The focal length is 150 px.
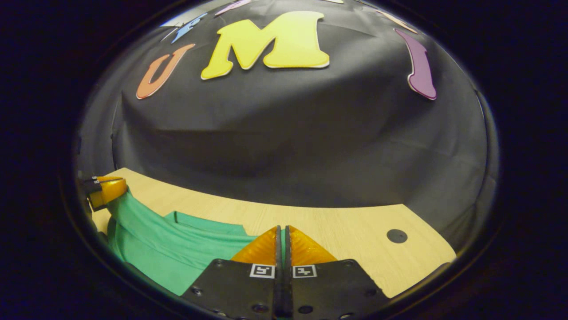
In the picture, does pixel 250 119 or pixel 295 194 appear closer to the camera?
pixel 250 119

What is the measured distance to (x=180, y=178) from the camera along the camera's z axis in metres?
0.359

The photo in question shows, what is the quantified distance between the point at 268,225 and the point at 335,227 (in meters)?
0.132

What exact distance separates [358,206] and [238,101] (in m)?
0.419

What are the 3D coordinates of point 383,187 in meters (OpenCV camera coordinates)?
(0.254, 0.068, 0.300)

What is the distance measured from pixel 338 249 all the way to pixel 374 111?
0.313 m

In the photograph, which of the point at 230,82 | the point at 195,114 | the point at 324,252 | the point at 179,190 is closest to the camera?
the point at 324,252

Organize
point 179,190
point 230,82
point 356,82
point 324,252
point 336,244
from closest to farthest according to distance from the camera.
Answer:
point 324,252
point 336,244
point 356,82
point 230,82
point 179,190

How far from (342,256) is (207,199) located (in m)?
0.325

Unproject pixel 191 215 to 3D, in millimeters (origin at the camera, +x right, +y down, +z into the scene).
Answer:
(-190, 118, 223)

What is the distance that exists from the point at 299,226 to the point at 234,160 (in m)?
0.219

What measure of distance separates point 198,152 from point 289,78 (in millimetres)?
299

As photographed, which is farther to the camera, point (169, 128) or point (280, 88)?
point (169, 128)

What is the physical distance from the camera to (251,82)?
0.256 metres

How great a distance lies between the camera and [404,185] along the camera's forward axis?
0.939ft

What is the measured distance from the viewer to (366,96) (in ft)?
0.764

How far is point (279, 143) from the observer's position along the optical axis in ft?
0.974

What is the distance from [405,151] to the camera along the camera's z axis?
10.11 inches

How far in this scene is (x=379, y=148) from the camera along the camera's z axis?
10.62 inches

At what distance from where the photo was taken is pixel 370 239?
0.649ft

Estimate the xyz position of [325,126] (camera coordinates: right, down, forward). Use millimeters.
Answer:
(81, -88, 272)

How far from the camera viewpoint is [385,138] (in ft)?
0.849

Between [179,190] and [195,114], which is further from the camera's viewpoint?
[179,190]
